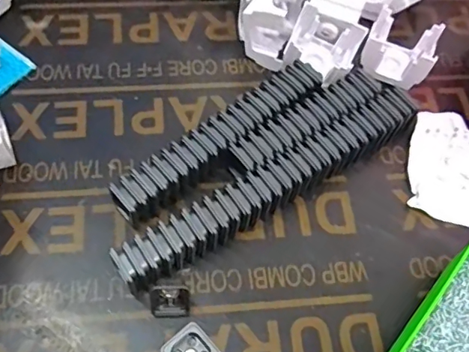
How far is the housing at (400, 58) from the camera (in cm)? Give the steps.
Opposite edges: (366, 39), (437, 60)
Real size ≈ 6.3 cm
Apparent size = √((437 − 366)² + (60 − 39)²) = 74 px
Focal length ≈ 480 px
Depth = focal length × real size / apparent size = 480 × 6.3 / 74 = 40.9 cm
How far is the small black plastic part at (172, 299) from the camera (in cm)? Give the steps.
Opposite edges: (149, 300), (190, 300)
Real size ≈ 2.7 cm
Apparent size = 190 − 149 = 41 px
Depth = focal length × real size / apparent size = 480 × 2.7 / 41 = 31.6 cm
